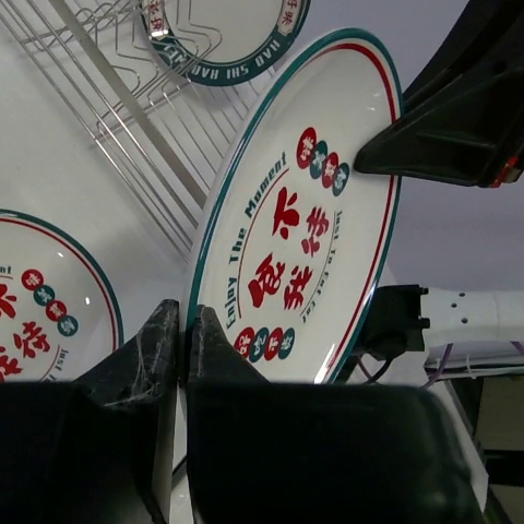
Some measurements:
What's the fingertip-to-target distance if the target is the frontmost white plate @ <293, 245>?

About 0.082m.

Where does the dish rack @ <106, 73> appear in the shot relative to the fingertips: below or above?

The dish rack @ <106, 73> appears above the fingertips in the shot.

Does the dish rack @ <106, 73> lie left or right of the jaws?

Should be left.

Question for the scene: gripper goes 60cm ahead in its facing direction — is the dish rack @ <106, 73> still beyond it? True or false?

false

